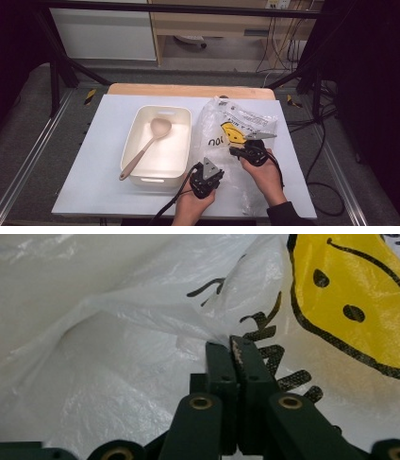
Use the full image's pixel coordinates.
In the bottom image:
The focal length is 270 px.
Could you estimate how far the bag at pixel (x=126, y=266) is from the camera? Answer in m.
It's 0.211m away.
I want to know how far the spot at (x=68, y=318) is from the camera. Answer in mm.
Roughly 200mm from the viewpoint.
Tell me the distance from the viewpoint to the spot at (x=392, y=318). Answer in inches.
Close to 7.5in.
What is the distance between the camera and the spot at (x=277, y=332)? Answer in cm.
Maybe 18.8cm.
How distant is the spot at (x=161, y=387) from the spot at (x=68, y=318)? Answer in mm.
88mm or so.
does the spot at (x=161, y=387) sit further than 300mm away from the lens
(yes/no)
No
